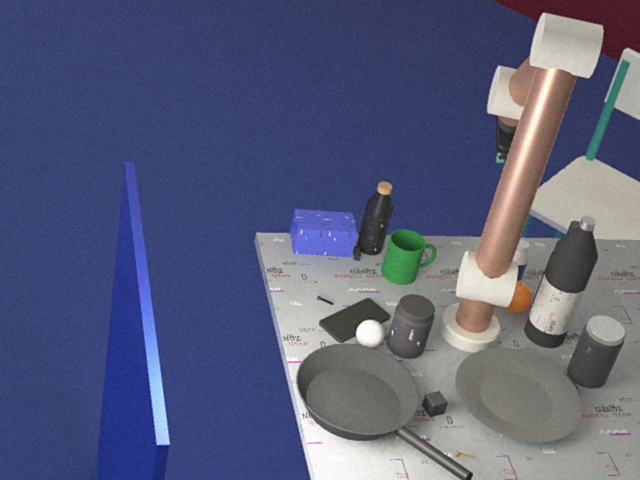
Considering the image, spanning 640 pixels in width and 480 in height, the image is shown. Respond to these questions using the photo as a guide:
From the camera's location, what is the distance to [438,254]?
270.2cm

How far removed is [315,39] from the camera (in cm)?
505.6

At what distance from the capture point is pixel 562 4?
5464mm

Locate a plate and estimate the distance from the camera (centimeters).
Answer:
(518, 394), 237.5 centimeters

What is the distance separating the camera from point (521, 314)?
2584 mm

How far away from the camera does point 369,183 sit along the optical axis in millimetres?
4271

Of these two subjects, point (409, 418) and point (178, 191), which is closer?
point (409, 418)

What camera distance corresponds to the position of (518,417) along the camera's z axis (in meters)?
2.323

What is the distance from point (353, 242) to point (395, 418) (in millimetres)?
489

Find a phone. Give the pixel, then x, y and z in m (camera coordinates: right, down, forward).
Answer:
(352, 319), at (0.068, 0.165, 2.459)

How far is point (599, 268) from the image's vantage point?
9.088 feet

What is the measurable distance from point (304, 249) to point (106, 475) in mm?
719

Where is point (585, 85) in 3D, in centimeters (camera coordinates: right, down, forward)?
(116.0, -67.5, 516.4)

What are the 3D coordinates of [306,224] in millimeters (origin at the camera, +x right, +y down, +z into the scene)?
(-30, -34, 2586)

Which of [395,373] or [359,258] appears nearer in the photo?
[395,373]

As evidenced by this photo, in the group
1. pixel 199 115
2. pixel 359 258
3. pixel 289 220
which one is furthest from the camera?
pixel 199 115

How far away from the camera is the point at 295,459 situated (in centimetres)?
317.6

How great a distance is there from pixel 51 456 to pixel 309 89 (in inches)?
84.28
